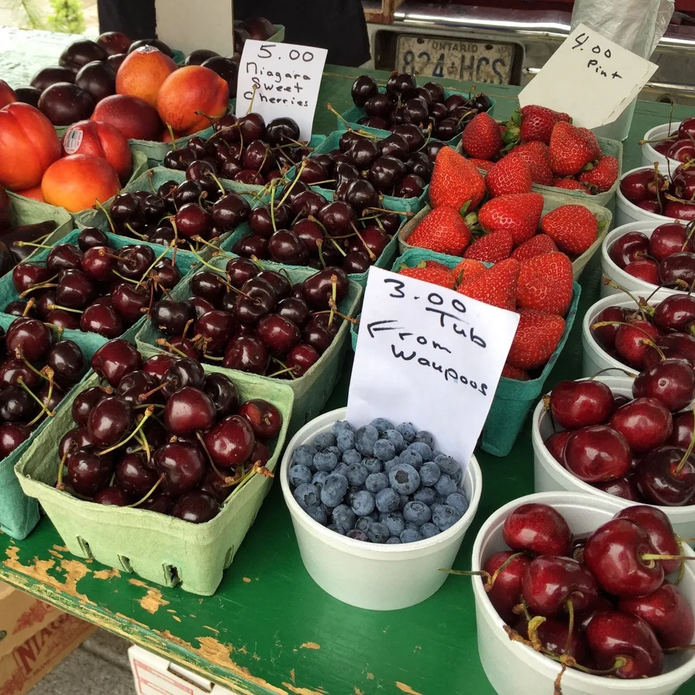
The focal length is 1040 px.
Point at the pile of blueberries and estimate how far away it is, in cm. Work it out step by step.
Position in the image: (378, 483)
Endpoints: (290, 468), (467, 501)
Size in the image = sqrt((467 - 290)^2 + (501 - 468)^2) = 180 px
Actual size ≈ 10.9 cm
Depth = focal length * actual size / size in the image = 1040 * 10.9 / 180 = 63.0 cm
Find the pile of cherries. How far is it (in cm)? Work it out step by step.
Position in the image: (165, 441)
Endpoints: (64, 433), (269, 441)
Size in the image = sqrt((269 - 64)^2 + (441 - 433)^2) = 205 px
Actual size ≈ 12.5 cm
Depth = focal length * actual size / size in the image = 1040 * 12.5 / 205 = 63.4 cm
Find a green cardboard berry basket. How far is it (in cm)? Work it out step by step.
Position in the image: (144, 527)
Endpoints: (48, 515), (260, 502)
Size in the image = sqrt((260 - 48)^2 + (515 - 502)^2) = 212 px
Actual size ≈ 12.9 cm
Depth = focal length * actual size / size in the image = 1040 * 12.9 / 212 = 63.3 cm
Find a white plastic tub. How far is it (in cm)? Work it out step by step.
Position in the image: (370, 559)
Endpoints: (285, 502), (445, 579)
Size in the image = sqrt((445 - 285)^2 + (579 - 502)^2) = 178 px
Actual size ≈ 10.6 cm
Depth = focal length * actual size / size in the image = 1040 * 10.6 / 178 = 61.9 cm
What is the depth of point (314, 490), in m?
0.631
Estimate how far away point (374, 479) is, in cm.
63.0
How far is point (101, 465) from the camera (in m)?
0.631
